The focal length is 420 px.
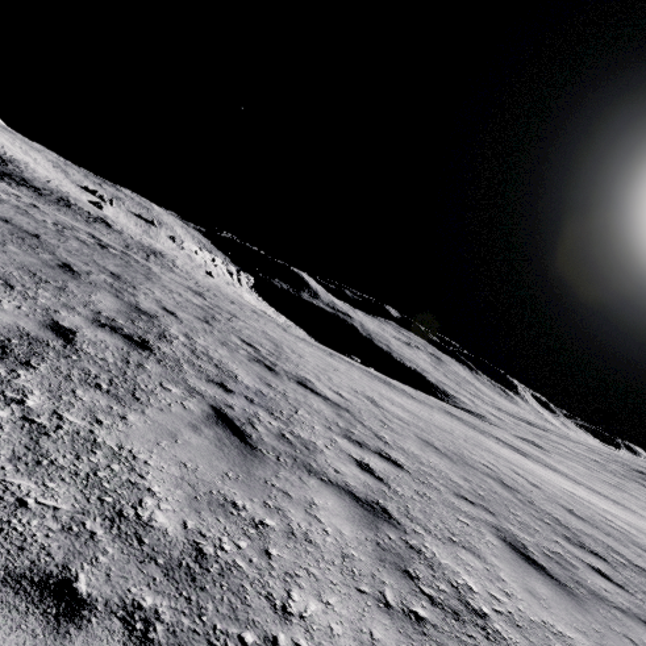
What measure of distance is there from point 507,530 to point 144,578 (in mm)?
5333

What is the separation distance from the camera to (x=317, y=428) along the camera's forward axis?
6.24m

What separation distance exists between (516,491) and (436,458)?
2284 mm

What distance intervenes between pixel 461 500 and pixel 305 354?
8.66 meters

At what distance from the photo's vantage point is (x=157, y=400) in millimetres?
4512

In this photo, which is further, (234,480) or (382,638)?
(234,480)

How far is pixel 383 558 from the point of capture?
345 cm

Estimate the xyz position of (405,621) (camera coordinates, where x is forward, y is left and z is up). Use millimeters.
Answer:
(2769, -588, -2118)

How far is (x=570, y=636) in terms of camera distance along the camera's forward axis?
359 centimetres

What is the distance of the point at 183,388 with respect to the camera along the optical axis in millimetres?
5205

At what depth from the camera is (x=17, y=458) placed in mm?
2700

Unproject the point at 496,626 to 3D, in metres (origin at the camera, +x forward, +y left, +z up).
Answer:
(3.20, -1.44, -2.53)

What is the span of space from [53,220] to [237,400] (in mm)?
12438

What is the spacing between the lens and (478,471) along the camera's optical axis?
28.8 feet

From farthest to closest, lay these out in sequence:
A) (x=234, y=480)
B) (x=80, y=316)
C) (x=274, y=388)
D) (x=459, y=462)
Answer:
(x=459, y=462) > (x=274, y=388) > (x=80, y=316) > (x=234, y=480)

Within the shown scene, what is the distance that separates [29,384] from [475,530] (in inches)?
203

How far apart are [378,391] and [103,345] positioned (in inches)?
427

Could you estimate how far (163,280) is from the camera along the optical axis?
14.0m

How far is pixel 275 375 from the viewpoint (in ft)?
27.3

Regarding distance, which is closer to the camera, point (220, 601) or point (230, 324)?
point (220, 601)

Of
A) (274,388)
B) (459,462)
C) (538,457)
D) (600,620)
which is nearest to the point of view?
(600,620)

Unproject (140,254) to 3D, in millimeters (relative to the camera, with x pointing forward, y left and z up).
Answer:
(56541, 23160, 8332)
